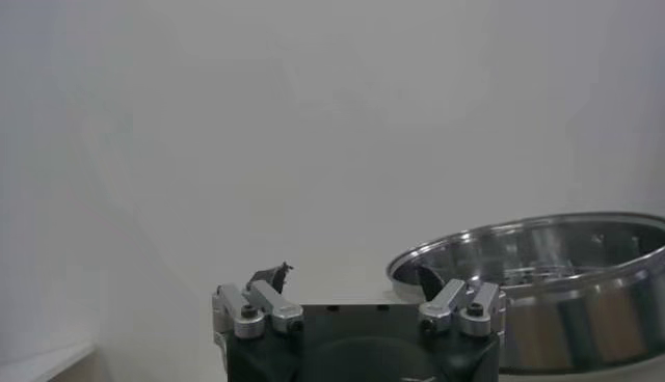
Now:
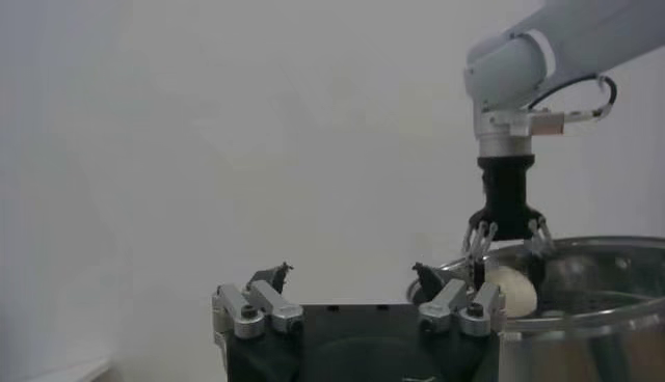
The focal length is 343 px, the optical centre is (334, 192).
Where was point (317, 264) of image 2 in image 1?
[303, 246]
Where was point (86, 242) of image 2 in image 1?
[69, 225]
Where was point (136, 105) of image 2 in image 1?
[118, 85]
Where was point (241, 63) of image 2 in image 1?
[226, 43]
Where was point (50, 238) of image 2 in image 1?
[31, 221]
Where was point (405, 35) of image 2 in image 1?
[391, 17]
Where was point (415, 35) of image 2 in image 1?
[401, 17]
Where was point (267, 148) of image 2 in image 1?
[253, 130]
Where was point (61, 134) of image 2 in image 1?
[40, 115]
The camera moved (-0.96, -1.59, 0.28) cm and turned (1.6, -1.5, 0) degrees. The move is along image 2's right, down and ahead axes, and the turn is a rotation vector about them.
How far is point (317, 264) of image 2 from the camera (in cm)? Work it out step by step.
Match in image 1: (303, 246)
Lens distortion: small
With the camera's turn undone = (303, 246) rotated by (-1.6, 1.5, 0) degrees = (312, 256)
Shift in y = 256 − 264 = -8 px, too small to triangulate
Estimated depth ≈ 68.9 cm
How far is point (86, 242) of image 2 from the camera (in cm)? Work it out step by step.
Match in image 1: (69, 225)
Lens distortion: small
With the camera's turn undone = (69, 225) rotated by (-1.6, 1.5, 0) degrees = (82, 234)
Shift in y = 234 − 242 = -8 px, too small to triangulate
Estimated depth ≈ 68.3 cm
